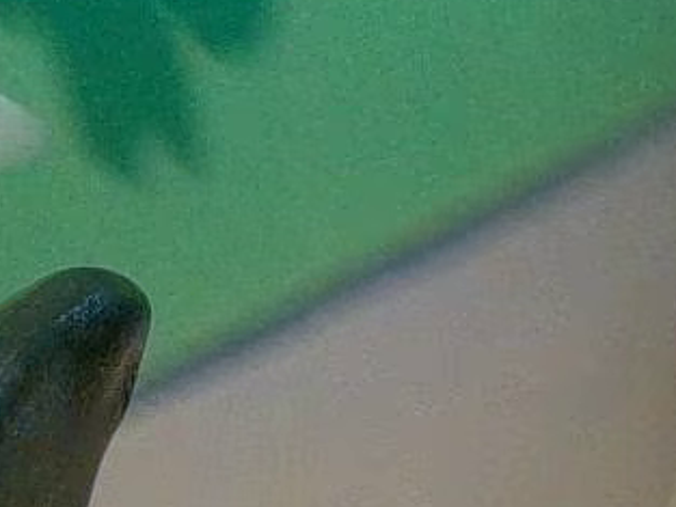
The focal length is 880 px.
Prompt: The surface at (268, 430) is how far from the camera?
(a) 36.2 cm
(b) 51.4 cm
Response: a

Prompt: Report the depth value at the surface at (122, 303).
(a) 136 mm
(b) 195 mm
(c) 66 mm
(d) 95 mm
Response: d

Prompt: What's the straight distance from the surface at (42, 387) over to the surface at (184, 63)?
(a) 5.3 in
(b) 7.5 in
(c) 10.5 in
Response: b

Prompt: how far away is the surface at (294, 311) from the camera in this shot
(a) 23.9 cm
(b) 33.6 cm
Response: b

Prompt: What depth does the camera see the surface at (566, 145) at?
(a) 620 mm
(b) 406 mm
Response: b

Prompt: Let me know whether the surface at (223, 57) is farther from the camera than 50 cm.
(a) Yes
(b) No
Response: b

